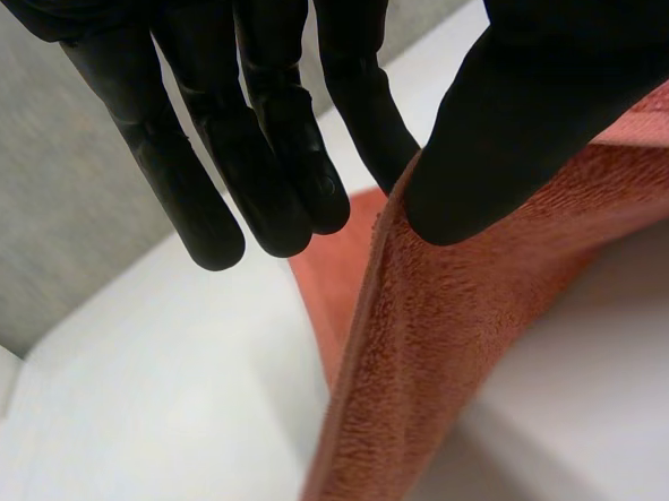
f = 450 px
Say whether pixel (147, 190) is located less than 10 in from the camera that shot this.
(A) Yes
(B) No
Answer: B
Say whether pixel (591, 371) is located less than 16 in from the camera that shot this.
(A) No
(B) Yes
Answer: B
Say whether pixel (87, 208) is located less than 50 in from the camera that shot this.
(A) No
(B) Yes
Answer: B
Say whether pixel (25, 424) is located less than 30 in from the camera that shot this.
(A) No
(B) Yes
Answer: B
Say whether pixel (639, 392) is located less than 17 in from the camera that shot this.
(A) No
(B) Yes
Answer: B
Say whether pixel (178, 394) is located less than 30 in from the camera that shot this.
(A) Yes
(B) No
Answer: A
